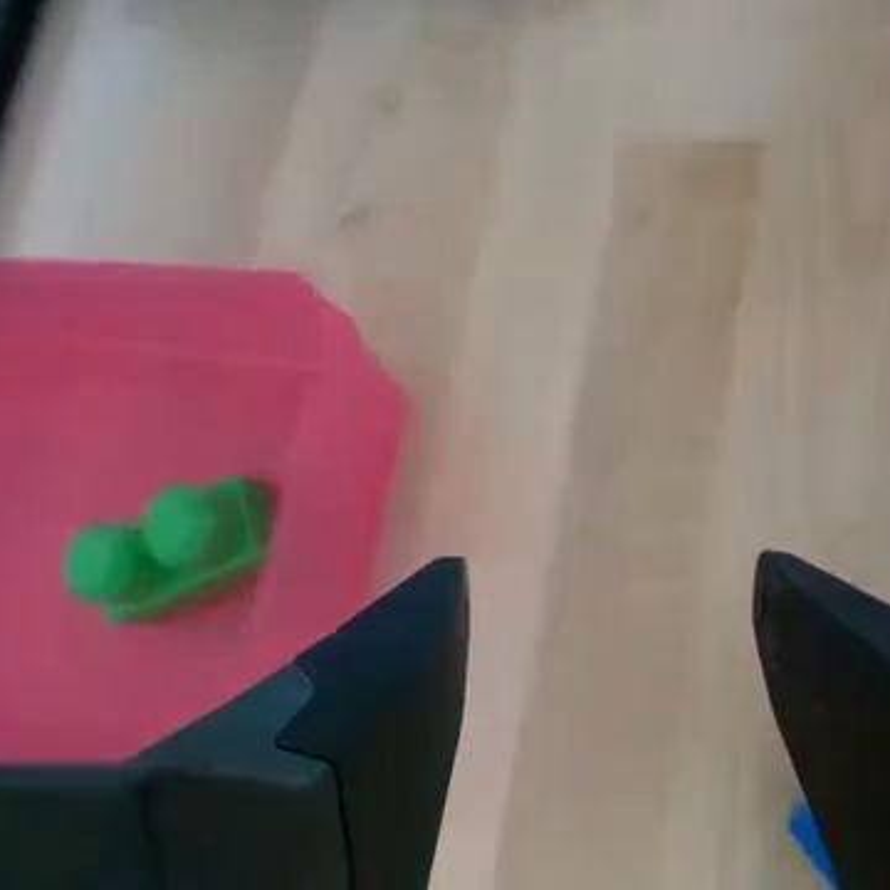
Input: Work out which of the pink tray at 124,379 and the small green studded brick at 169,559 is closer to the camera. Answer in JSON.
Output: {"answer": "small green studded brick"}
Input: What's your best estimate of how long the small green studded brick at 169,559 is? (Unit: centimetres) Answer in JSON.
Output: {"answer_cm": 6.8}
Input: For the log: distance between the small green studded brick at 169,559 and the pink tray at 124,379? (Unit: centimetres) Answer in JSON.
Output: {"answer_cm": 10.2}
